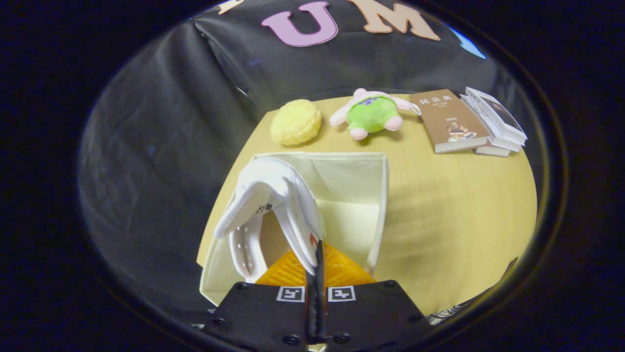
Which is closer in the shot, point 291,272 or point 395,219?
point 291,272

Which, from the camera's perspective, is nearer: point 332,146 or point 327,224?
point 327,224

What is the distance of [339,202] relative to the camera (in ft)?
1.013

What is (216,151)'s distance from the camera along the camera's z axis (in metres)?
0.657

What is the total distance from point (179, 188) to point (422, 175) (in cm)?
83.0

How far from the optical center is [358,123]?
35.1 cm

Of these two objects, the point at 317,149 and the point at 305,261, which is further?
the point at 317,149

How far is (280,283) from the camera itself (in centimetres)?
7.9

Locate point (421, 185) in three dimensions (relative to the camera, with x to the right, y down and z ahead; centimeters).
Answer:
(21.8, 0.8, 28.5)

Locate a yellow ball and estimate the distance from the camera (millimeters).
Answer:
(295, 122), 418 millimeters

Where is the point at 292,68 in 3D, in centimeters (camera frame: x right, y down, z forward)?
(-11.6, -61.6, 56.4)

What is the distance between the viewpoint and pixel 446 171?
27.8 centimetres

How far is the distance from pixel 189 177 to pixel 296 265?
69.8 centimetres

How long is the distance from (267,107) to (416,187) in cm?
87.0

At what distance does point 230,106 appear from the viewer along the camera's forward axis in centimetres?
64.9

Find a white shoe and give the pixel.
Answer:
[273, 205]

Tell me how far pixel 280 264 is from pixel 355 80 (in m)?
0.799

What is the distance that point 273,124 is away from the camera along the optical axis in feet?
1.510

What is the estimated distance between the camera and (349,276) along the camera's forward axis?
8.7 centimetres

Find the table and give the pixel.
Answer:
(459,215)
